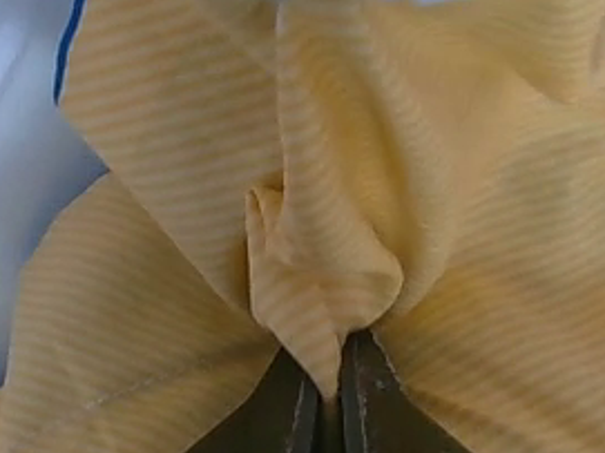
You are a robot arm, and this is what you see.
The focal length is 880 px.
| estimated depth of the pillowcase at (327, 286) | 13.2 cm |
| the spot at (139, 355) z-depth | 14.6 cm |
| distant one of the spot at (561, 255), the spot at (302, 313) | the spot at (561, 255) |
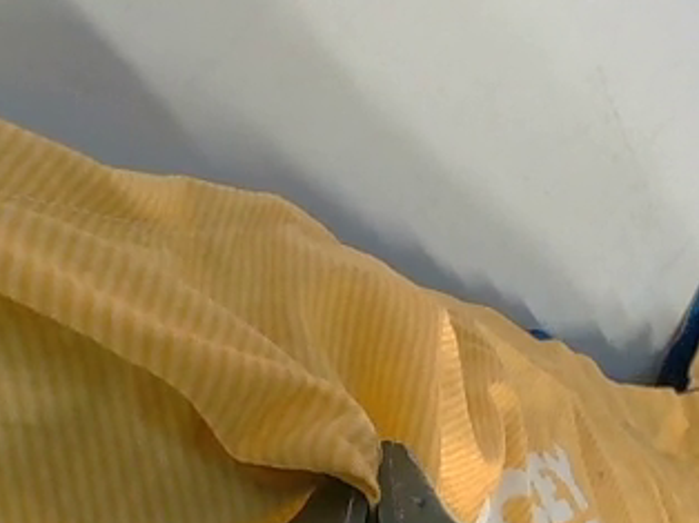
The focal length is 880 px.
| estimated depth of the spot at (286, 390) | 13.5 cm |
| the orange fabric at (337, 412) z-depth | 13.3 cm |
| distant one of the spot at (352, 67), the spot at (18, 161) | the spot at (352, 67) |
